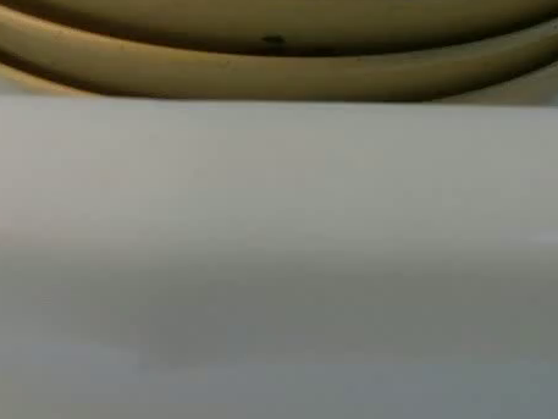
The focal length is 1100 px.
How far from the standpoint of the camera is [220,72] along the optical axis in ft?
0.742

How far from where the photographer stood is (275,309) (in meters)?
0.124

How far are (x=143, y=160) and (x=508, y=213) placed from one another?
41mm

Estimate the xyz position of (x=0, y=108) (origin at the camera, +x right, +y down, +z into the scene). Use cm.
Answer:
(-3.2, -1.2, 12.9)

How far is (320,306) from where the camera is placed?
123mm

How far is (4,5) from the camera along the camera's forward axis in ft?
0.795

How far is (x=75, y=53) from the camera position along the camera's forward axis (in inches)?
9.18

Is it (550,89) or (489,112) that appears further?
(550,89)

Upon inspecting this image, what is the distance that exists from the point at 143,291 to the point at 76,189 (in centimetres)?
1.3

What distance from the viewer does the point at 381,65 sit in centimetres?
22.6

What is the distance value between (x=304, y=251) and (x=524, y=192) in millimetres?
25

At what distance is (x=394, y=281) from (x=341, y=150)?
16mm

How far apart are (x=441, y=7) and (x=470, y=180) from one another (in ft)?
0.362

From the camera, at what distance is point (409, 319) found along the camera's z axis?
0.407ft

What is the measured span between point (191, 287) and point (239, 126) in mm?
20

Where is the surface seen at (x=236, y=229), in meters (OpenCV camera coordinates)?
(-0.005, 0.002, 0.118)

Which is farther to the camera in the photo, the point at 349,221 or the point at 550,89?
the point at 550,89

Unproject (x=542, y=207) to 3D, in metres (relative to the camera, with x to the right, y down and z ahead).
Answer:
(0.029, 0.000, 0.118)

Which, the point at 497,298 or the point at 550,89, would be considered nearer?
the point at 497,298

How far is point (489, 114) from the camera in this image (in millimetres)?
129

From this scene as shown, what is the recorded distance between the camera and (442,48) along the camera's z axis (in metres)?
0.230
